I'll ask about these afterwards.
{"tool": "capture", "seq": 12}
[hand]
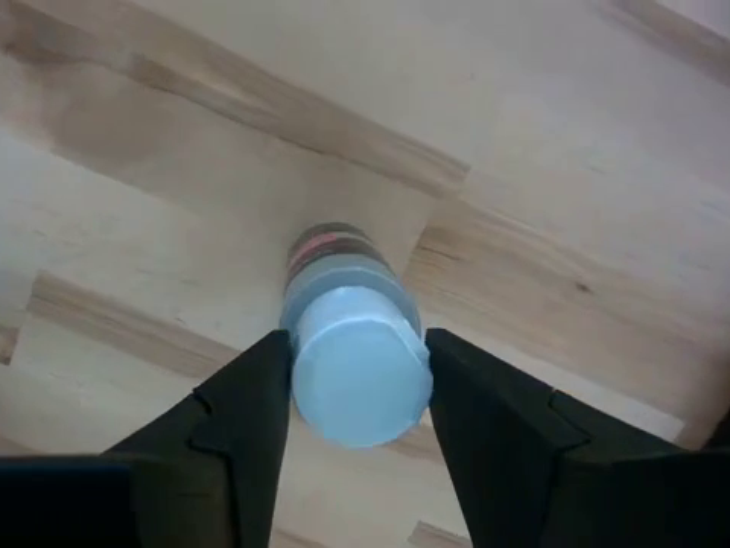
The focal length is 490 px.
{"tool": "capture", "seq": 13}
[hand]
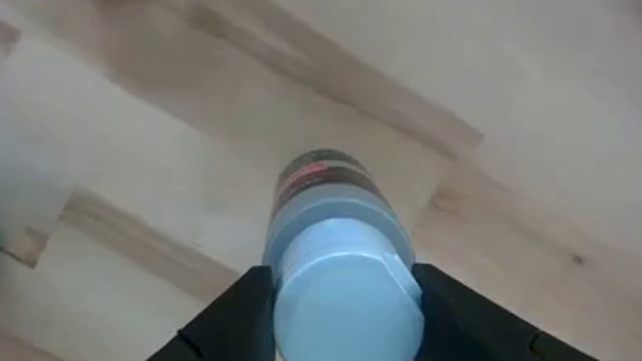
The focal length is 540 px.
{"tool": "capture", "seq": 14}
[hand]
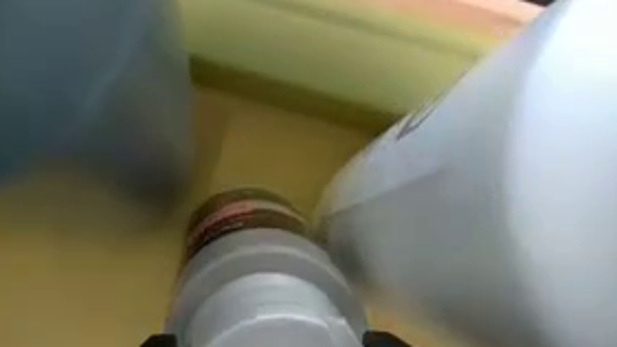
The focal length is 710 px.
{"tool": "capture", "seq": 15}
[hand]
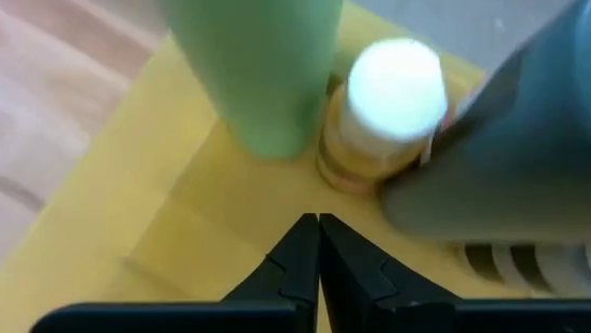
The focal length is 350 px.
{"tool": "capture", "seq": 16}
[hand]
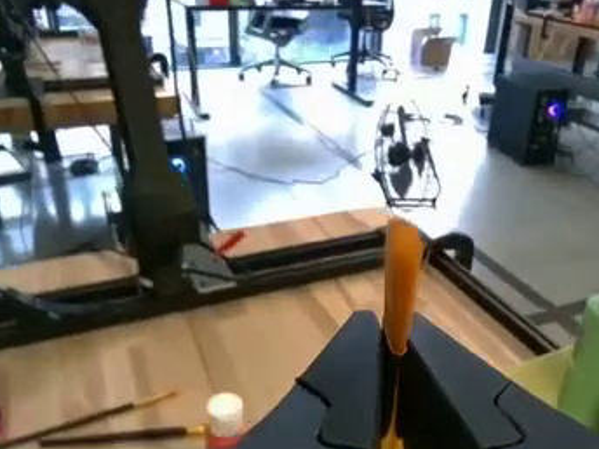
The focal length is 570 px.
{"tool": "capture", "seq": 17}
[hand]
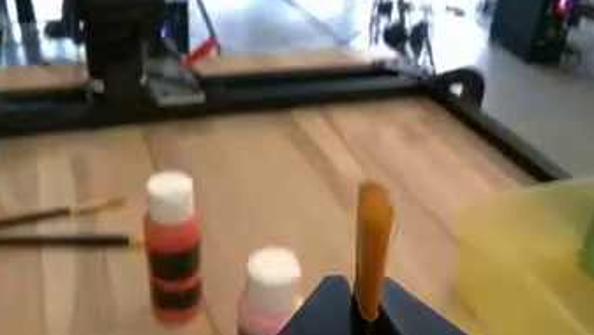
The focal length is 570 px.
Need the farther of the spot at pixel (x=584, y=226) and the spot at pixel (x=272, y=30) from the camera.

the spot at pixel (x=272, y=30)

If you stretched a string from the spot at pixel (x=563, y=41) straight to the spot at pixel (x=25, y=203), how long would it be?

344.2 centimetres

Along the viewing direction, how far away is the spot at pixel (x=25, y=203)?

47.1 centimetres

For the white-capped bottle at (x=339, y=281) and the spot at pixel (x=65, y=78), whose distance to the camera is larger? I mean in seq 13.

the spot at pixel (x=65, y=78)

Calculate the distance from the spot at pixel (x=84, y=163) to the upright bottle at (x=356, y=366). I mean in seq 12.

13.9 centimetres

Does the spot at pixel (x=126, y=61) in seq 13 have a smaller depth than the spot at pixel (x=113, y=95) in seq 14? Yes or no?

no

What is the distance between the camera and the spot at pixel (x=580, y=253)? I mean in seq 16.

250.3 centimetres

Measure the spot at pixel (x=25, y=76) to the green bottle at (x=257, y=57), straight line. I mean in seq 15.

18.6 centimetres

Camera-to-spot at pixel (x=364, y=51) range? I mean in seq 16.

509.0 centimetres

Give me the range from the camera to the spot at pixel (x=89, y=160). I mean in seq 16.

305.1 centimetres

